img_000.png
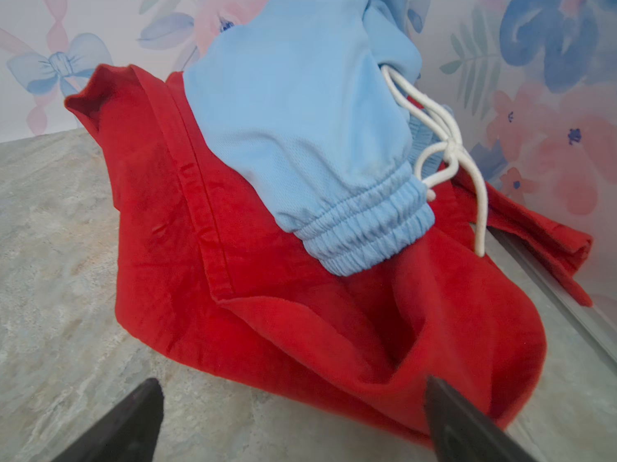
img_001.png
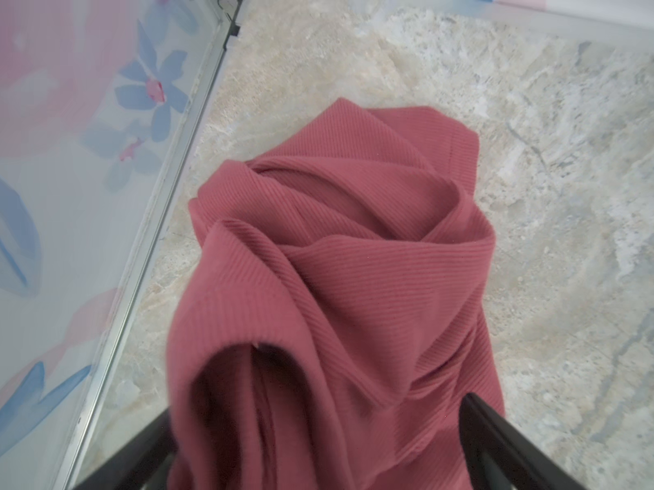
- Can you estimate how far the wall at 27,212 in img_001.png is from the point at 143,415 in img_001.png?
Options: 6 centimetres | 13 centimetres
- 13 centimetres
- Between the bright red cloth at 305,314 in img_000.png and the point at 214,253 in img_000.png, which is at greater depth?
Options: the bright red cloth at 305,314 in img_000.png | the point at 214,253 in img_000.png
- the point at 214,253 in img_000.png
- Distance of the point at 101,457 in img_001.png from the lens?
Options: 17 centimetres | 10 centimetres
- 17 centimetres
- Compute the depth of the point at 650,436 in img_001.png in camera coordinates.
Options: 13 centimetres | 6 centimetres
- 13 centimetres
